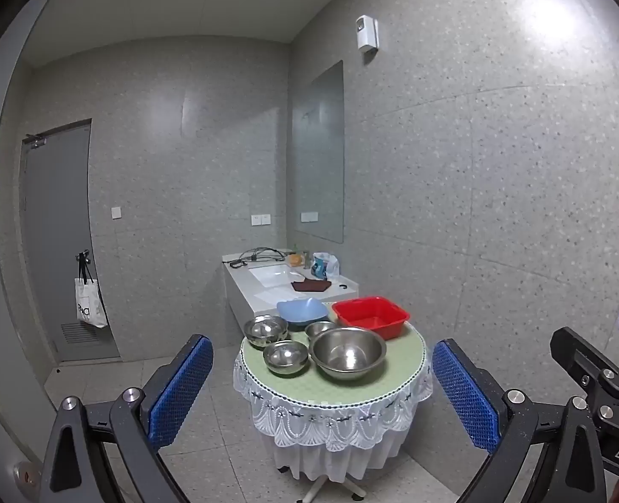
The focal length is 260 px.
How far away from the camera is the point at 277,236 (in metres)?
2.376

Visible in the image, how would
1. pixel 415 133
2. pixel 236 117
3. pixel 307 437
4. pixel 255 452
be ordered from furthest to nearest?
pixel 236 117 > pixel 255 452 > pixel 415 133 > pixel 307 437

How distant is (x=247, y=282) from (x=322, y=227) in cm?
61.6

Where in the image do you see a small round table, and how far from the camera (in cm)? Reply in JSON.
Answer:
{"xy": [363, 385], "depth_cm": 59.1}

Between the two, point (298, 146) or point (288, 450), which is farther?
point (298, 146)

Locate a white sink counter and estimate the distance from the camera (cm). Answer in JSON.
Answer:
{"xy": [278, 289], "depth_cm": 150.5}

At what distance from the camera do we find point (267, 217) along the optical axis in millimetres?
2303

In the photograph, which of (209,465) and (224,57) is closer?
(209,465)

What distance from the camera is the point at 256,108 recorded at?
204.7 cm

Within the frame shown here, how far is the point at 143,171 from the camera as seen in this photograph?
68.69 inches

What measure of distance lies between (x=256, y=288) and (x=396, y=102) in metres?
1.257

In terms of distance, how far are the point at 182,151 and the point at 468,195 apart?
2035 mm

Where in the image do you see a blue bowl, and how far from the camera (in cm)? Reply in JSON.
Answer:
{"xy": [303, 311], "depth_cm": 95.1}

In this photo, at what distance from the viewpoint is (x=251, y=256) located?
2.190 metres

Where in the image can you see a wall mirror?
(319, 153)

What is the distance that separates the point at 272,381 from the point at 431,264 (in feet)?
2.441

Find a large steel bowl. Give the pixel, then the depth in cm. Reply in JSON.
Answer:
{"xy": [349, 351], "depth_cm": 70.1}

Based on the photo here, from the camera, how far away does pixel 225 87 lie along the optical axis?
187.9cm

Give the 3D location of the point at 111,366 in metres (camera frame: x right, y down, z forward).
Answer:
(-1.876, 1.050, 1.740)

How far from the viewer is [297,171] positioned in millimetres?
2078

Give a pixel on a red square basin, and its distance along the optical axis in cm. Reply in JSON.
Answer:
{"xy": [371, 317], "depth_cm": 95.9}

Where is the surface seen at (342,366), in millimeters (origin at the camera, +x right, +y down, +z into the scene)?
(91, 320, 673)

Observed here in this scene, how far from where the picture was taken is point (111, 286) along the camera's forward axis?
176.3 centimetres
